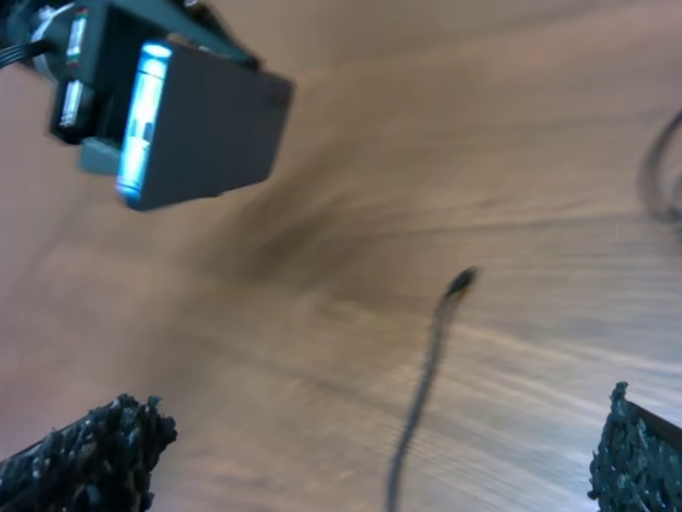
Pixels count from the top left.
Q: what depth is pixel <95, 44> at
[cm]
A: Approximately 26.3 centimeters.
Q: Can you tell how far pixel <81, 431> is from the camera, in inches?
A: The camera is 3.1 inches from pixel <81, 431>.
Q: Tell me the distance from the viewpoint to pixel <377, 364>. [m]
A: Depth: 0.380 meters.
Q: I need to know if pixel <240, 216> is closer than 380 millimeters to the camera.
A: no
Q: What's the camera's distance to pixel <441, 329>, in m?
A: 0.365 meters from the camera.
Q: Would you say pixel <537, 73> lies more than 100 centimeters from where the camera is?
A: no
